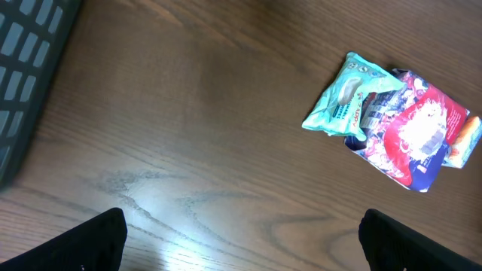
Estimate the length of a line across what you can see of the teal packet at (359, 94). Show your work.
Physical size ~ 10.5 cm
Opposite edges: (333, 134), (378, 66)
Size in the image = sqrt((378 - 333)**2 + (134 - 66)**2) = 82 px
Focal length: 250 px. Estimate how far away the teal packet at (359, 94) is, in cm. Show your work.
Depth = focal length * physical size / size in the image = 250 * 10.5 / 82 = 32.0 cm
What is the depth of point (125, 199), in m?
0.306
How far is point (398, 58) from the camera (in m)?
0.368
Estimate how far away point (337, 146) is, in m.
0.355
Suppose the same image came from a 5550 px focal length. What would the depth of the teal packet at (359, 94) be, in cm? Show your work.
Depth = focal length * physical size / size in the image = 5550 * 10.5 / 82 = 710.7 cm
